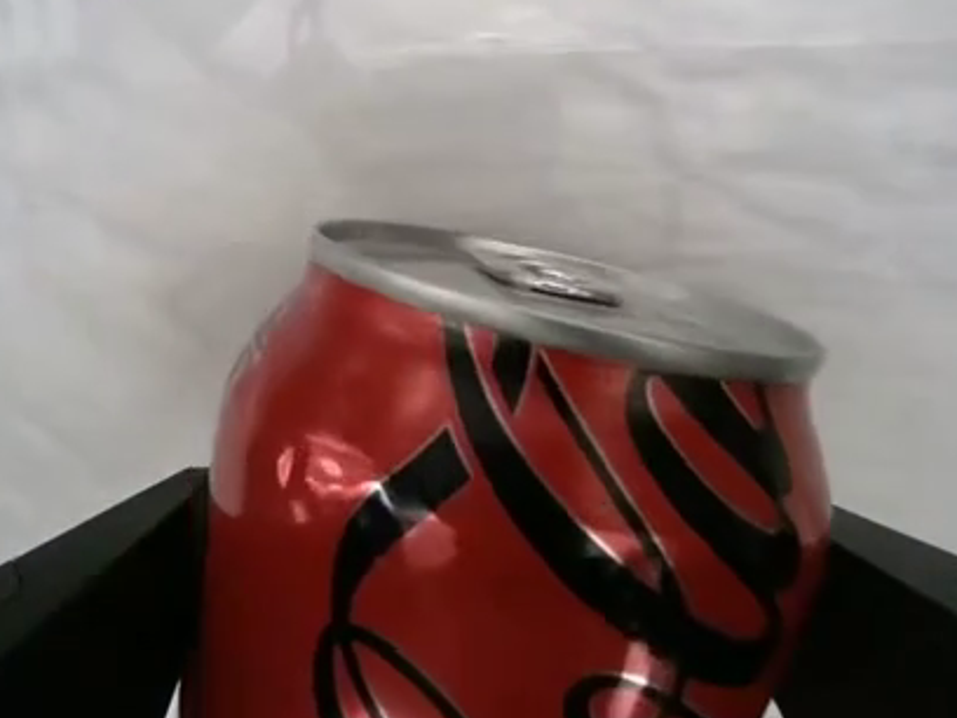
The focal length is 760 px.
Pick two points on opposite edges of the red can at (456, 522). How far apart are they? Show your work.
Real span ≈ 6.6 cm
Opposite edges: (213, 492), (820, 567)
Span in pixels = √((820 − 213)² + (567 − 492)²) = 612 px
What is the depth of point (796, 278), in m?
0.119
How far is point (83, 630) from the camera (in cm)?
6.9
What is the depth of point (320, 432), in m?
0.079
